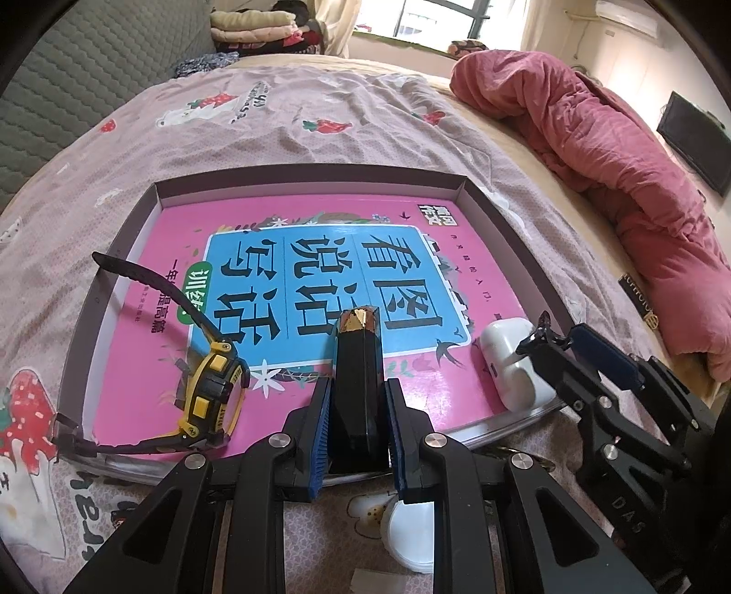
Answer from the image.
| more remote of the spot at pixel (207, 98) and the spot at pixel (453, 250) | the spot at pixel (207, 98) |
| farthest of the spot at pixel (188, 245) and the spot at pixel (388, 408) | the spot at pixel (188, 245) |
| the spot at pixel (280, 390) distance from viewpoint | 131 millimetres |
| camera depth of the spot at pixel (585, 336) | 125 millimetres |
| direct distance the spot at pixel (207, 98)–the spot at pixel (520, 411) | 676 millimetres |
